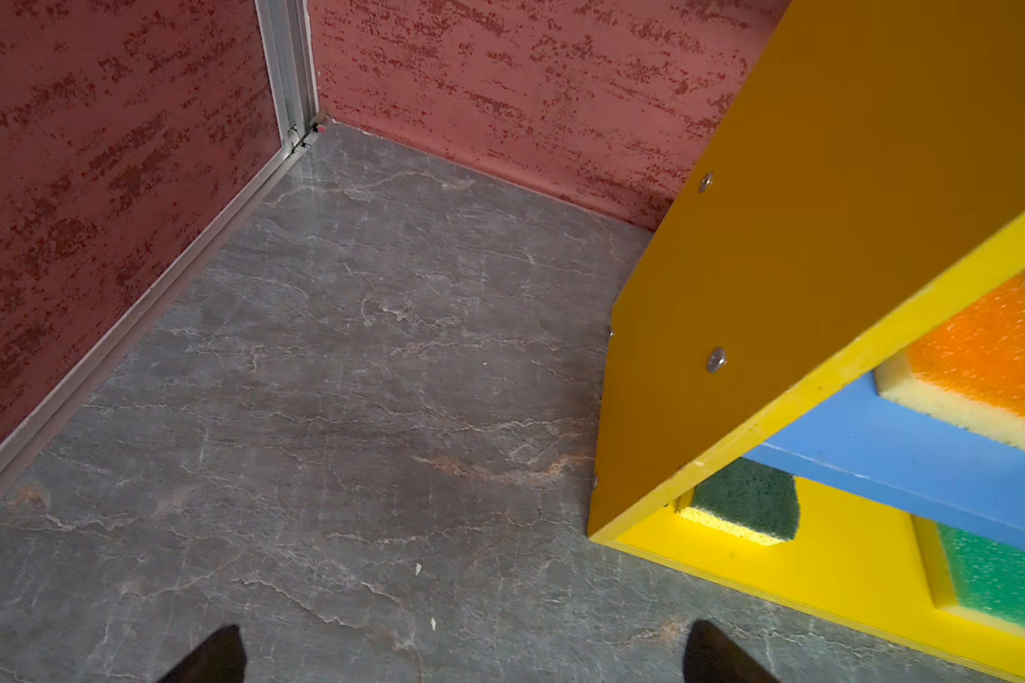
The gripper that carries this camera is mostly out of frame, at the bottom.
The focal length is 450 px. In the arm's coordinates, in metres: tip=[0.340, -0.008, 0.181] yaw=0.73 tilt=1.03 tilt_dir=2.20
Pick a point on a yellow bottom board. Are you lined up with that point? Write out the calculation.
Yellow bottom board: pixel (849, 574)
Spot straight below the gripper: (408, 677)
Error right in the picture ≈ 0.284 m
Error up in the picture ≈ 0.052 m
Picture right, in the arm's axes = (cos(yaw), sin(yaw)) = (cos(0.73), sin(0.73)) = (0.745, 0.667)
Picture up, in the arm's axes = (-sin(yaw), cos(yaw)) = (-0.667, 0.745)
Move = error right × picture right + error up × picture up = 0.284 × (0.745, 0.667) + 0.052 × (-0.667, 0.745) = (0.177, 0.228) m
New position = tip + move = (0.340, -0.008) + (0.177, 0.228) = (0.517, 0.220) m
Length of the move = √(0.177² + 0.228²) = 0.289 m
Lined up (within 0.02 m)? 0.289 ≥ 0.02, so no
